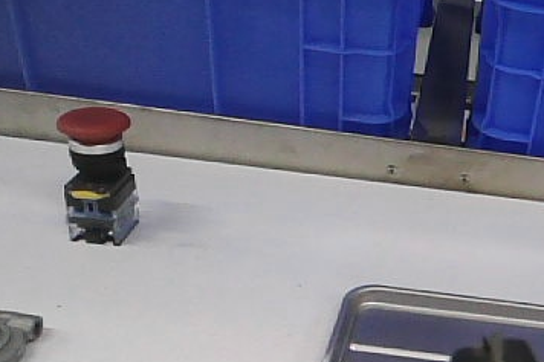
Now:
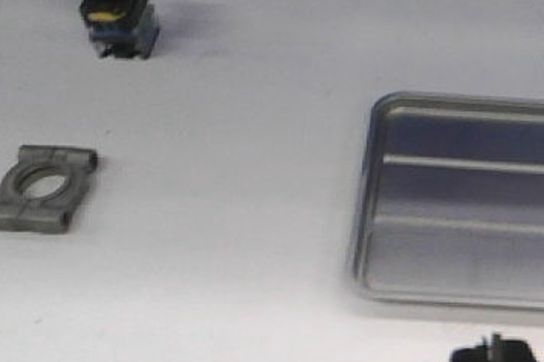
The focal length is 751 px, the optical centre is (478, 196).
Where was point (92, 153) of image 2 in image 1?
[37, 320]
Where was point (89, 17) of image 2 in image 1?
[72, 195]
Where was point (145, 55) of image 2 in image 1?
[118, 242]
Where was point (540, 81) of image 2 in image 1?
[514, 289]
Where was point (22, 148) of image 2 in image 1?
out of view
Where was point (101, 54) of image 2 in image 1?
[73, 237]
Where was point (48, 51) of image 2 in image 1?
[20, 231]
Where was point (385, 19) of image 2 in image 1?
[365, 227]
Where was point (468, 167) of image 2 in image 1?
[438, 359]
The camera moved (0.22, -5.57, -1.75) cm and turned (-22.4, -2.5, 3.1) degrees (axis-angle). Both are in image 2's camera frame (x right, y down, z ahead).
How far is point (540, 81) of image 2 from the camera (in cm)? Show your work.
Match in image 1: (514, 289)
Lens distortion: small
Corrected for the turn = (514, 289) rotated by (22.4, 2.5, -3.1) degrees = (546, -13)
Shift in y = -13 - 81 = -94 px
Pixels from centre = -13 - 196 = -209 px
Depth = (focal length * move down - pixels from centre * move ahead) / shift = (751 * (-5.57) - (-209) * (-1.75)) / (-94) = (-4183.07 - 365.75) / (-94) = -4548.82 / (-94) = 48.4 cm
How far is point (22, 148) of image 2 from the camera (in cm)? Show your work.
Match in image 1: out of view, so can't triangulate
Depth by eye ~ 40.4 cm
